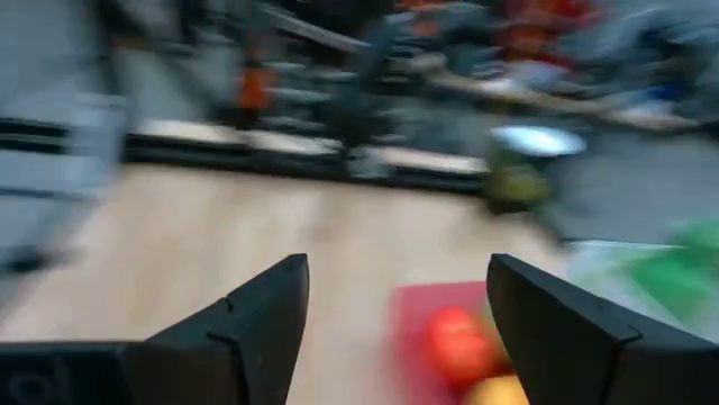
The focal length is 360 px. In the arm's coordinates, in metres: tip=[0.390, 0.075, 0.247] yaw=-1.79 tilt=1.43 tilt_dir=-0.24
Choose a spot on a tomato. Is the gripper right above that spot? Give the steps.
Tomato: at (456, 339)
Where the gripper would land: below the image
Offset right in the image ≈ 0.108 m
Offset up in the image ≈ 0.139 m
Image right, in the arm's axes = (cos(yaw), sin(yaw)) = (cos(-1.79), sin(-1.79)) = (-0.217, -0.976)
Image up, in the arm's axes = (-sin(yaw), cos(yaw)) = (0.976, -0.217)
Move = offset right × image right + offset up × image up = 0.108 × (-0.217, -0.976) + 0.139 × (0.976, -0.217) = (0.112, -0.136) m
Goal = tip + move = (0.390, 0.075) + (0.112, -0.136) = (0.502, -0.061) m
Length of the move = √(0.112² + (-0.136)²) = 0.176 m
Lined up (within 0.02 m)? 0.176 ≥ 0.02, so no
